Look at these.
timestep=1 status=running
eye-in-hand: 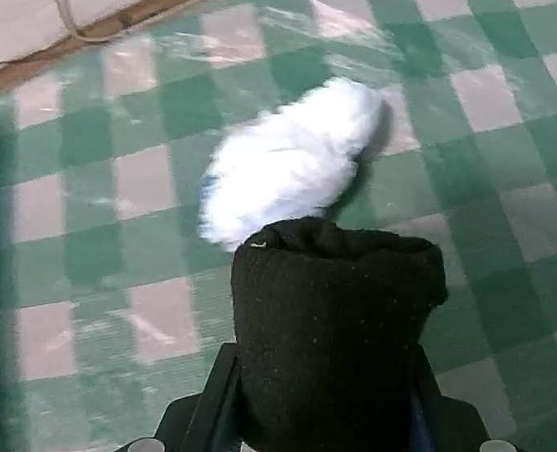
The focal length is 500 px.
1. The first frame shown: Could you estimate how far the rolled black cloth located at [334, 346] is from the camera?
Measured from the camera, the rolled black cloth located at [334, 346] is 9.7 centimeters away.
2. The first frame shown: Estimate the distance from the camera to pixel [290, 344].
The z-distance from the camera to pixel [290, 344] is 10.0 centimeters.
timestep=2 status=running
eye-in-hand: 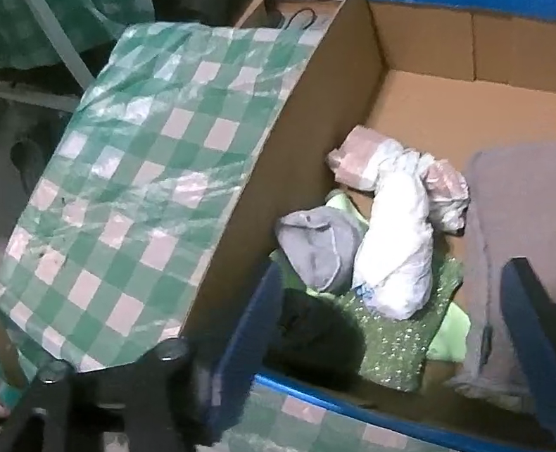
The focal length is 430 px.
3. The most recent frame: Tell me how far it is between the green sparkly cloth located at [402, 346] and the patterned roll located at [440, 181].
Going straight from the green sparkly cloth located at [402, 346] to the patterned roll located at [440, 181] covers 11.6 centimeters.
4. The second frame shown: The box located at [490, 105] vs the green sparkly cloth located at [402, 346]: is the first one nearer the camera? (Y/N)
N
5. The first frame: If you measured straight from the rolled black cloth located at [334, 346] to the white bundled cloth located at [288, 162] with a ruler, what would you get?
The Euclidean distance from the rolled black cloth located at [334, 346] to the white bundled cloth located at [288, 162] measures 10.3 centimeters.
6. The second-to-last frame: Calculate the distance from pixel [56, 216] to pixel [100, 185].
The distance separating pixel [56, 216] and pixel [100, 185] is roughly 2.8 centimeters.
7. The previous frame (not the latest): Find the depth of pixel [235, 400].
The distance between the camera and pixel [235, 400] comes out to 10.2 centimeters.
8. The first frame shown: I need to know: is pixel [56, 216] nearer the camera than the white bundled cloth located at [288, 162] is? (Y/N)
N
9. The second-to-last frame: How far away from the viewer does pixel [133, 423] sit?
Seen from the camera, pixel [133, 423] lies at a depth of 19.5 centimeters.
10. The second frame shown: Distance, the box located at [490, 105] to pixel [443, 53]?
In the real scene, the box located at [490, 105] and pixel [443, 53] are separated by 6.4 centimeters, point to point.
